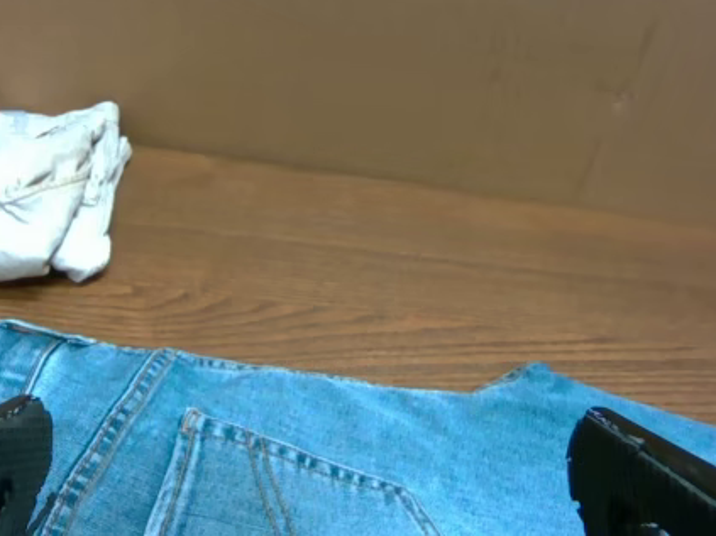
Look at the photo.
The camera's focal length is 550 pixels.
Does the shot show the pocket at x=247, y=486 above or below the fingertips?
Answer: The pocket at x=247, y=486 appears below the fingertips in the shot.
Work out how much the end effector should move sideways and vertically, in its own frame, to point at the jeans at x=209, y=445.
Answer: Move the gripper 53 millimetres left and 141 millimetres down.
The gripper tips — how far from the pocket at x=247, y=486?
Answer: About 182 millimetres from the pocket at x=247, y=486.
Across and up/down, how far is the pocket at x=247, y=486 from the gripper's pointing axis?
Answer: Go 32 millimetres left and 145 millimetres down.
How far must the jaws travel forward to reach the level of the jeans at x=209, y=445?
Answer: I'd say 126 millimetres.
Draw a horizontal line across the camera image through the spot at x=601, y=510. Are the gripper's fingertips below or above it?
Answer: In the camera image, the gripper's fingertips are above the spot at x=601, y=510.
